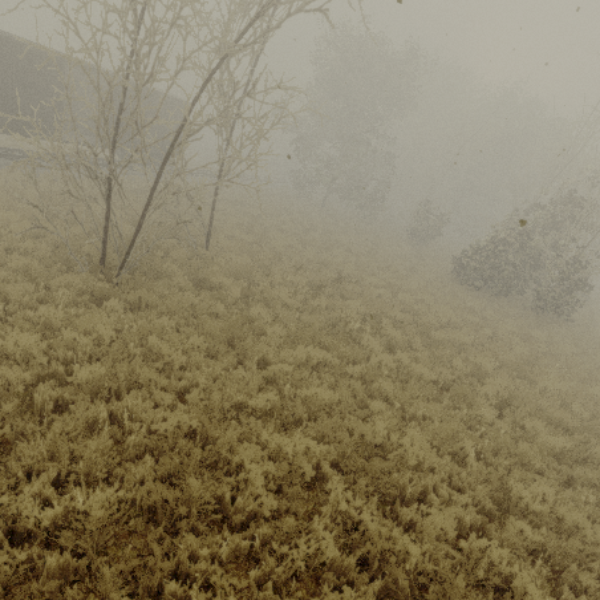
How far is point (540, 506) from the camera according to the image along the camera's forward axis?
20.2ft

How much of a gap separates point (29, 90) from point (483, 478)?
2287 centimetres

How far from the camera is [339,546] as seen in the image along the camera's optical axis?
16.3 ft

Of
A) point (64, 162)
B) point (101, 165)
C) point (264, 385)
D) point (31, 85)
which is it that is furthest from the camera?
point (101, 165)

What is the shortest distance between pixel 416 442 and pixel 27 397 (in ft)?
18.9

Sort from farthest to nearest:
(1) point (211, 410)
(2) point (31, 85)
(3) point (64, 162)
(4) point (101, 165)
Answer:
(4) point (101, 165) > (2) point (31, 85) > (3) point (64, 162) > (1) point (211, 410)

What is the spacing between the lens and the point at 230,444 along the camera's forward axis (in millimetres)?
5662

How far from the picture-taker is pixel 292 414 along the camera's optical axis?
7422 mm

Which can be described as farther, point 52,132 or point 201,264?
point 52,132

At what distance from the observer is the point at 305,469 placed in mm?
5889

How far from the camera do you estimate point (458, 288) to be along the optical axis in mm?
19756

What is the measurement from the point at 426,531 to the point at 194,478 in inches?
120

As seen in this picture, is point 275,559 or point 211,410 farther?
point 211,410

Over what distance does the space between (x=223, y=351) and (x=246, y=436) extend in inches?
110

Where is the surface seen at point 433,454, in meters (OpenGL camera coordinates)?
(2.13, -2.50, -6.63)

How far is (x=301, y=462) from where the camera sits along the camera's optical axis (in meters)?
5.76

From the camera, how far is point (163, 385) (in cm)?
671

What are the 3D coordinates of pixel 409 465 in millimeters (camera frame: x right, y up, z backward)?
(1756, -2673, -6628)

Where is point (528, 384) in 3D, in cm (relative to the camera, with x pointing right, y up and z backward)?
(616, -231, -1137)

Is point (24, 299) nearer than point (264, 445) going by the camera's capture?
No

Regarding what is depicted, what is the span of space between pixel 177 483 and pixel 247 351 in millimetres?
4213

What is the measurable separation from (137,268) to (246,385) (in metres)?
6.10

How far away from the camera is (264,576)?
14.5 feet
